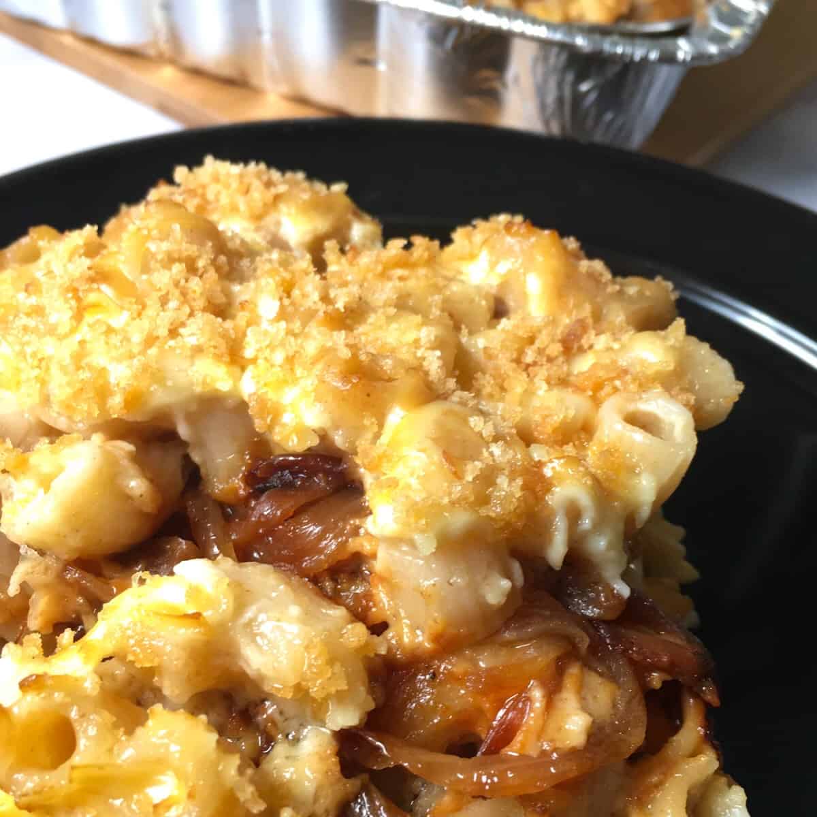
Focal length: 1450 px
### Depth to point 406,379, please. Answer in cm.
17.7 cm

### Now find how far point 538,289 is from the caramelized onion at 518,765. Answer in cm.
6.6 cm

### What's the distance from my viewpoint to point 538,289 in cm?
19.8 cm

### How far is the caramelized onion at 518,765 from where the picture was taken in cm?
16.5 cm

### What's the as-the-crow-flies distance from point 406,379 to point 361,587 in cm?
2.6 cm

### what depth is point 216,514 at
Answer in cm.
18.4 cm

### Camera-to-point 361,587 range in cm?
17.6 cm

